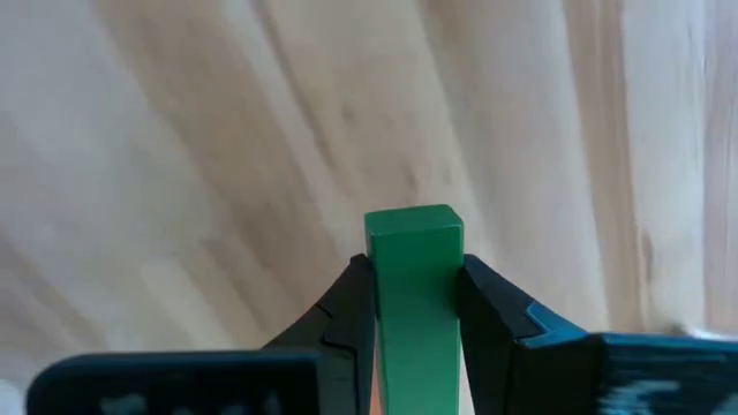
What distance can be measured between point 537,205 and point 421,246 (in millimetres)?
89

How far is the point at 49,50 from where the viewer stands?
0.391 feet

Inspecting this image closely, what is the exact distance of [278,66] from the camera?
127mm

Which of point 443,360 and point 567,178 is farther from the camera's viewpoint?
point 567,178

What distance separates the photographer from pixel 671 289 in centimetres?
18.4

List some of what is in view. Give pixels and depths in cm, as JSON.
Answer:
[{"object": "green block", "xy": [412, 249], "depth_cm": 9.0}]

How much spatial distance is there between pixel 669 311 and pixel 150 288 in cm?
25.1

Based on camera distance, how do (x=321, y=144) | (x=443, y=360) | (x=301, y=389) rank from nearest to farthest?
(x=301, y=389) → (x=443, y=360) → (x=321, y=144)

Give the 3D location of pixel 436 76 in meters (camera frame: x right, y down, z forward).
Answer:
(0.021, -0.046, 0.132)

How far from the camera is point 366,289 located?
84 mm

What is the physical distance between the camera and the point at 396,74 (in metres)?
0.131

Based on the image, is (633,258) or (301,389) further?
(633,258)

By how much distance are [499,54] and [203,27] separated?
0.100m

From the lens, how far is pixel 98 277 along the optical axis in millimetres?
156

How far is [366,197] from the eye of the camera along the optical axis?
0.492 feet

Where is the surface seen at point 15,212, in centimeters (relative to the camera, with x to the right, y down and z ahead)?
(-13.8, 0.2, 14.1)

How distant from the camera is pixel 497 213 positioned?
0.158m

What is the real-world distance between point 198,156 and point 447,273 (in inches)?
3.97
